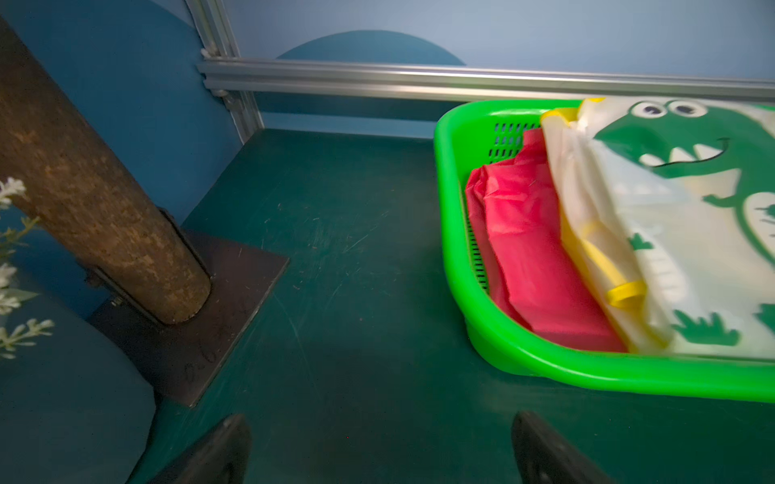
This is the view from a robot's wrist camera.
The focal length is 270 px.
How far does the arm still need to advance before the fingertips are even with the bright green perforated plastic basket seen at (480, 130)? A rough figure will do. about 10 in
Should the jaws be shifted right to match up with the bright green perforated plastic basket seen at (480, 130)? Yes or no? yes
